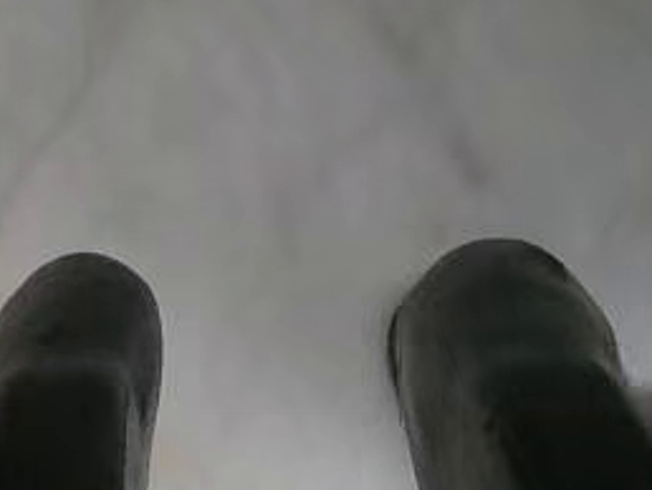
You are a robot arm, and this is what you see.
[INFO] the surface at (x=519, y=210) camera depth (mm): 594
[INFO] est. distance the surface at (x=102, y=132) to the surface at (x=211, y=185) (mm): 71
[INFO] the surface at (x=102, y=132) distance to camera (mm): 588
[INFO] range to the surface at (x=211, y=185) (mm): 591
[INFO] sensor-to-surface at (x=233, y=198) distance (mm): 592
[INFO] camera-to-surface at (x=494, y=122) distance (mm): 589
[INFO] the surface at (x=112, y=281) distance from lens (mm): 91
